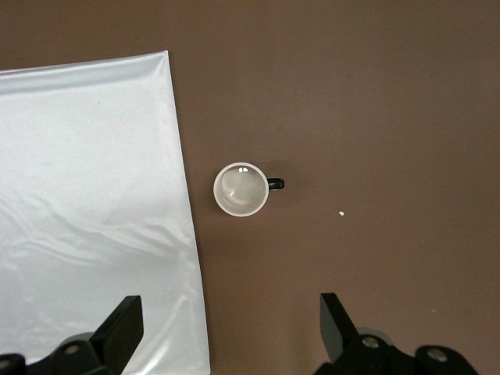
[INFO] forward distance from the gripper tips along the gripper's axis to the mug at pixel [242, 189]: 45 centimetres.
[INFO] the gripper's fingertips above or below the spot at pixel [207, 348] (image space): Above.
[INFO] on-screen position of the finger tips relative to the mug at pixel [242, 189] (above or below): Below.
